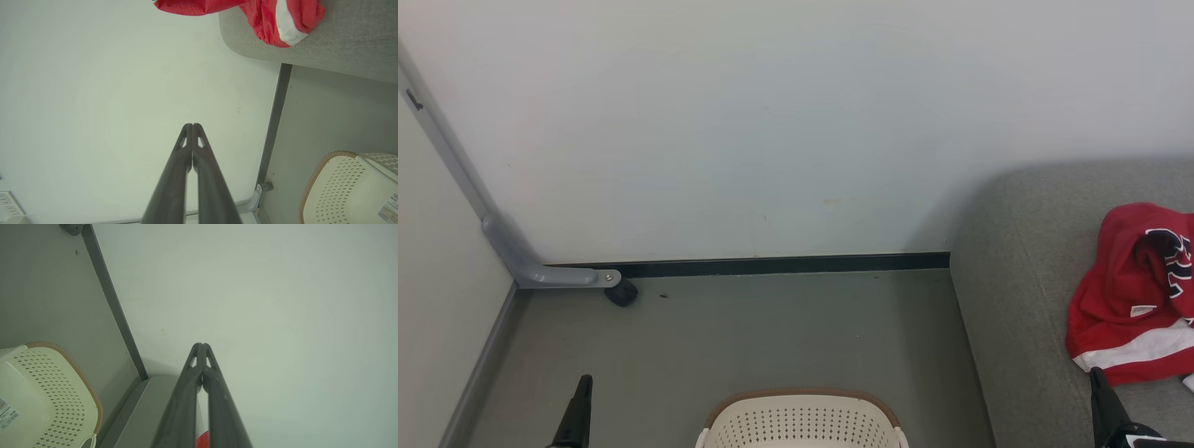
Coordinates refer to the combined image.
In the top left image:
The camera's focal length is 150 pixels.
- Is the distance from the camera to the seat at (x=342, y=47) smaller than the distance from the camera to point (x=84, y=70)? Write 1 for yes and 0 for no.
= 1
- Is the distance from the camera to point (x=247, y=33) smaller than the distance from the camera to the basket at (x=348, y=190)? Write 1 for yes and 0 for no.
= 1
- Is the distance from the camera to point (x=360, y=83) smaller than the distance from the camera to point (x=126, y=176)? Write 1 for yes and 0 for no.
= 1
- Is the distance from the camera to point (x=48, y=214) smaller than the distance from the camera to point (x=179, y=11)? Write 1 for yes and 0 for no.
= 0
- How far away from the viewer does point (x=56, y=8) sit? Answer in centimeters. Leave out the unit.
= 41.2
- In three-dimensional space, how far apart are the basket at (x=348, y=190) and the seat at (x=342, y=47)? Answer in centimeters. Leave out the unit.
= 46.7
